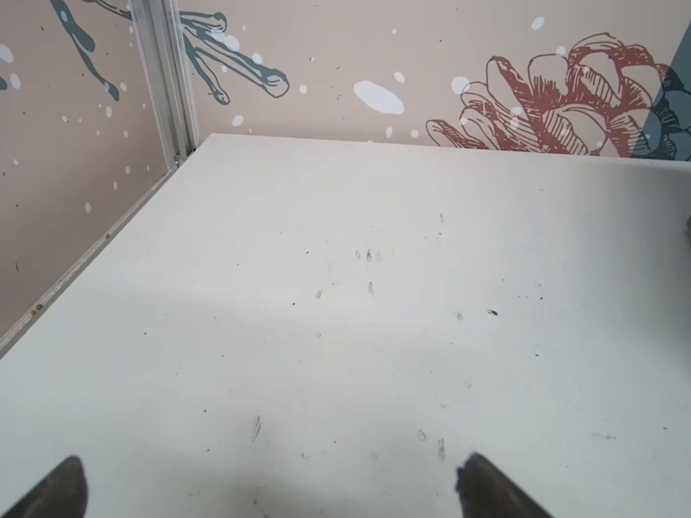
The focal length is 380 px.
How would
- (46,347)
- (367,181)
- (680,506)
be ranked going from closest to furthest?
1. (680,506)
2. (46,347)
3. (367,181)

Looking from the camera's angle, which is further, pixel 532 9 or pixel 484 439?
pixel 532 9

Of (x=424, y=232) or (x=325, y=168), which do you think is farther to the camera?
(x=325, y=168)

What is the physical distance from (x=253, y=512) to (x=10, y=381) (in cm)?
17.8

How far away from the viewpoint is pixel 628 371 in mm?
266

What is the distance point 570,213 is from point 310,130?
0.300m

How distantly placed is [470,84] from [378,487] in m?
0.419

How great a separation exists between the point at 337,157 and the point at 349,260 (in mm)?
180

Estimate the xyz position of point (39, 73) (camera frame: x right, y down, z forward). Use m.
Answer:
(-0.276, -0.158, 0.300)

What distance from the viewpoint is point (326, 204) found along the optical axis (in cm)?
39.0

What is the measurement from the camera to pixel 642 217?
0.395m

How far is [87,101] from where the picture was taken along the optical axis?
1.179 feet

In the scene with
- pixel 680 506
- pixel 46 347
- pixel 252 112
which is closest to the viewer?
pixel 680 506

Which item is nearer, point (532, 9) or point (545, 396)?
point (545, 396)

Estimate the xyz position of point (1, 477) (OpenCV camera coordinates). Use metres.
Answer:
(-0.182, 0.109, 0.174)

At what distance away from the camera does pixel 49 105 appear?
31.4 cm

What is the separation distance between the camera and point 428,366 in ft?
0.835

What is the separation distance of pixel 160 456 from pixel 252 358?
0.076m

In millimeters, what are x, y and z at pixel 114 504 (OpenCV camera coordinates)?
(-115, 114, 174)

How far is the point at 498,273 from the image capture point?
327 millimetres

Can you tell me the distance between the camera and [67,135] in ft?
1.111

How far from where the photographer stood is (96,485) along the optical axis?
178 mm

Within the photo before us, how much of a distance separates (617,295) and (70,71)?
1.638 ft
